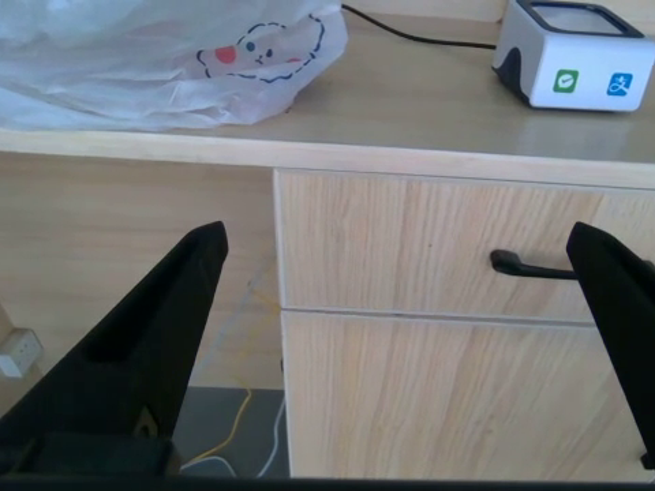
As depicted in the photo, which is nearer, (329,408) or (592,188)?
(592,188)

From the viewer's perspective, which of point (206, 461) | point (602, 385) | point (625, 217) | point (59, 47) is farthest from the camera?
point (206, 461)

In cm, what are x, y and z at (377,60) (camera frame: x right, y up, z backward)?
(5.1, 18.2, -43.7)

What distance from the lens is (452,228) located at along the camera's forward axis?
0.305 metres

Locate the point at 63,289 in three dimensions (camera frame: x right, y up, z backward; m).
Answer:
(-0.577, -0.099, -1.030)

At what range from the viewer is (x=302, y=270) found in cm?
33.8

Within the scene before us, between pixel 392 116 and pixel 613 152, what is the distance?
0.497 feet

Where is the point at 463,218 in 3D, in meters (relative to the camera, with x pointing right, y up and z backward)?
(0.095, 0.018, -0.300)

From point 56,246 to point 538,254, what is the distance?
0.944m

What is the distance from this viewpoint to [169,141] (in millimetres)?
276

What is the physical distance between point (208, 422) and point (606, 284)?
1.124m

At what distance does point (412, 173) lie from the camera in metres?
0.276

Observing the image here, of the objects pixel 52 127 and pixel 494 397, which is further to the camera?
pixel 494 397

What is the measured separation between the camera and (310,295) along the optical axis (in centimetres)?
35.3

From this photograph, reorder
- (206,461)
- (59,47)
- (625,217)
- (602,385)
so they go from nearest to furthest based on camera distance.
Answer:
(59,47) → (625,217) → (602,385) → (206,461)

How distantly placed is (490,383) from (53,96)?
16.03 inches

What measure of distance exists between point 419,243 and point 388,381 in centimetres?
16.3

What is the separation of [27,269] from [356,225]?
3.131 ft

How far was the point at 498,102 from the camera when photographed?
1.141 feet

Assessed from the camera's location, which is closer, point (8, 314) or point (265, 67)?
point (265, 67)

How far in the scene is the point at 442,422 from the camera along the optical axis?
0.449 metres

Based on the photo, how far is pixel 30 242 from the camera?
947 millimetres

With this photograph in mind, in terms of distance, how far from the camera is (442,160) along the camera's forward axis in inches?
10.66
